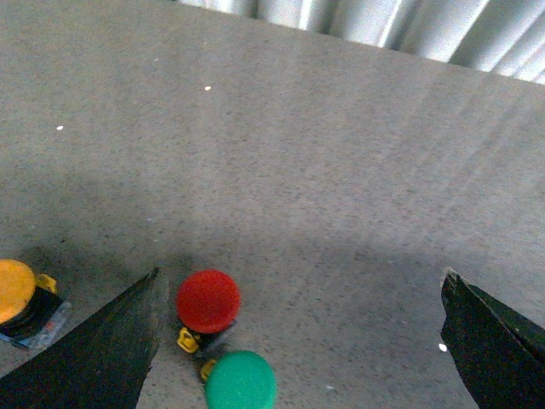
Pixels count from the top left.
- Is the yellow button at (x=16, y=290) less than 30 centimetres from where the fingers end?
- yes
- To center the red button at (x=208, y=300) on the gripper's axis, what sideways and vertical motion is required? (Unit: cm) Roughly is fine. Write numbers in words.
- left by five centimetres, down by seven centimetres
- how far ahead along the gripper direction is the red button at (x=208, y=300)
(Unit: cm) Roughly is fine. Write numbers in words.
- seven centimetres
